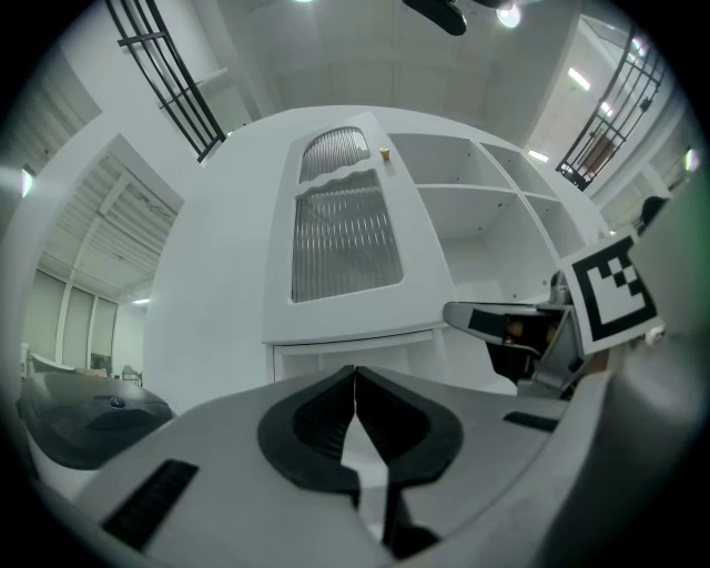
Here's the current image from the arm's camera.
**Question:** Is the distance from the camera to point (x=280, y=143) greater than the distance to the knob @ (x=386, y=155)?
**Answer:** Yes

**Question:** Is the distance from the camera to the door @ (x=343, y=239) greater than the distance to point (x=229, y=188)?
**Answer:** No

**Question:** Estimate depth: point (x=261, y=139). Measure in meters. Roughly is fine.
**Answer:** 1.10 meters

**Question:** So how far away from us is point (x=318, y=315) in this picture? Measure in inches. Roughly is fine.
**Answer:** 10 inches

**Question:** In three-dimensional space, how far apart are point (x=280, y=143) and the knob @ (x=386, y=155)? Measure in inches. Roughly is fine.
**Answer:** 48 inches

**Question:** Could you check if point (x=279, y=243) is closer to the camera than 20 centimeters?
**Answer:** No

